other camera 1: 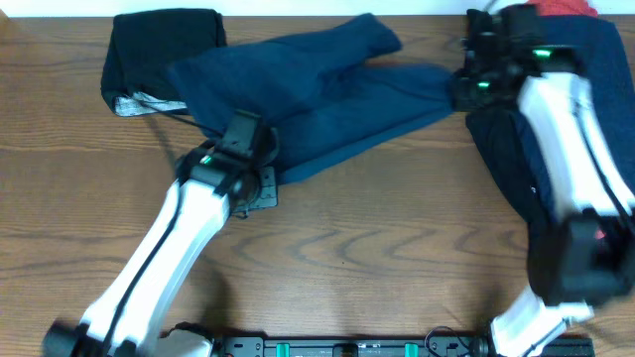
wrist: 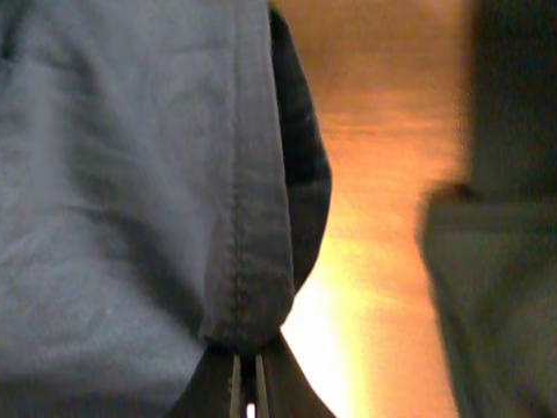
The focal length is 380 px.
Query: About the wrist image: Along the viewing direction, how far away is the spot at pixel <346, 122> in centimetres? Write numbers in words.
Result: Twenty-five centimetres
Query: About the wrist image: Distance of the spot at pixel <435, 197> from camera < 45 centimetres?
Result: Yes
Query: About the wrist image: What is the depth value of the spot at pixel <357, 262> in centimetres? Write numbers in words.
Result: Twenty-five centimetres
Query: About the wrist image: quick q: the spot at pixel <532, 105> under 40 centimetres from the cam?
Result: Yes
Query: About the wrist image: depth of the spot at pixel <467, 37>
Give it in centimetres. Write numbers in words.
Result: Twenty-three centimetres
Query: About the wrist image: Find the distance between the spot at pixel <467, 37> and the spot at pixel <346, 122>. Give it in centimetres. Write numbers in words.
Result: Eight centimetres
